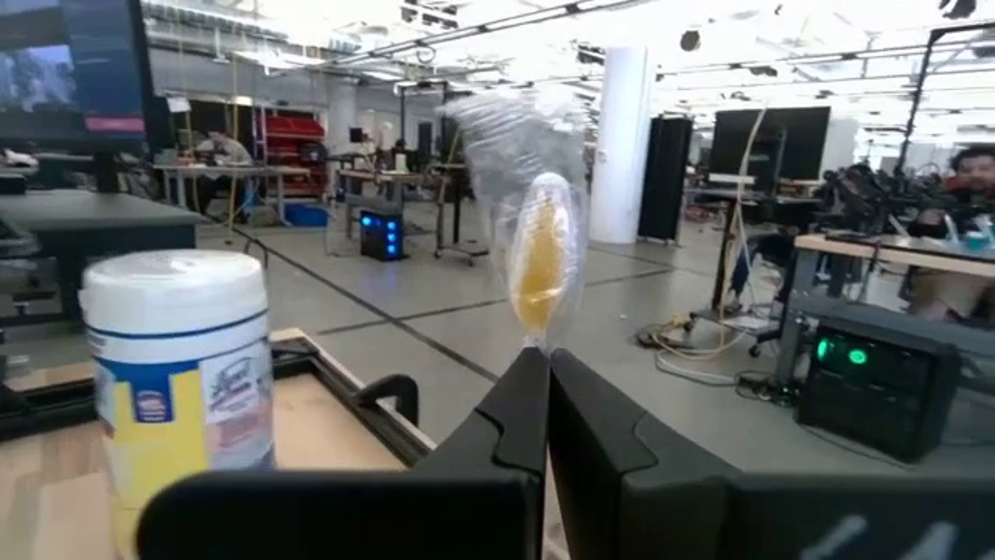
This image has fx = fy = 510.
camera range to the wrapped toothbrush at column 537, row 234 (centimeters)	10.9
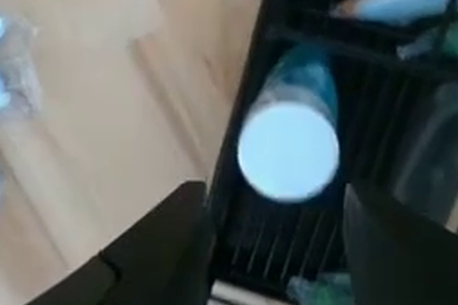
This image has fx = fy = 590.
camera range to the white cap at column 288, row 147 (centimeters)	13.1
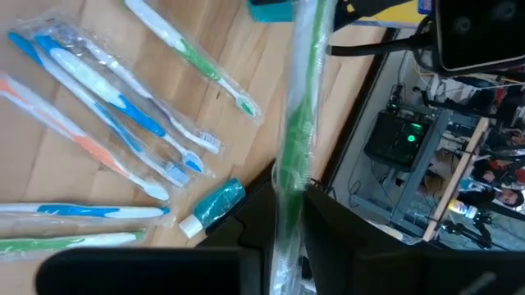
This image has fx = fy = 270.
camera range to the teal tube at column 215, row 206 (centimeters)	33.4
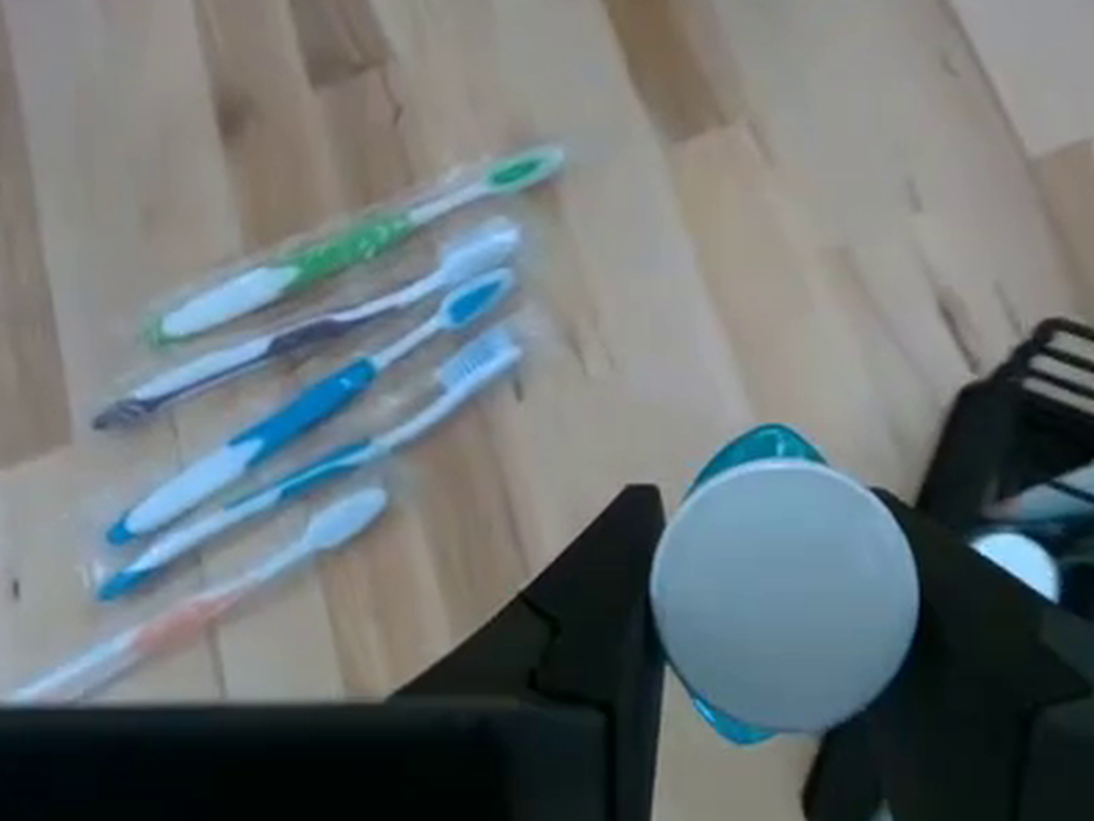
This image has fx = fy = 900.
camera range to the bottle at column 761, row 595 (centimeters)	7.5
